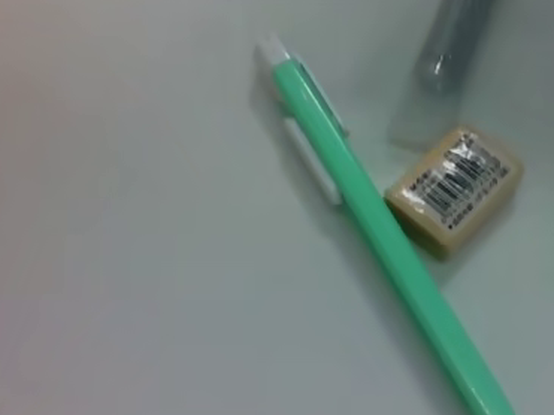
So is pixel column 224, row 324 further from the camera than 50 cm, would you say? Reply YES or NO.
NO

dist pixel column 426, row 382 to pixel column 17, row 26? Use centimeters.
15.7 cm

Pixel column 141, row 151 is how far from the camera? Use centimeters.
25.4 cm

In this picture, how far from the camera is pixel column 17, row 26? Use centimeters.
27.4 cm

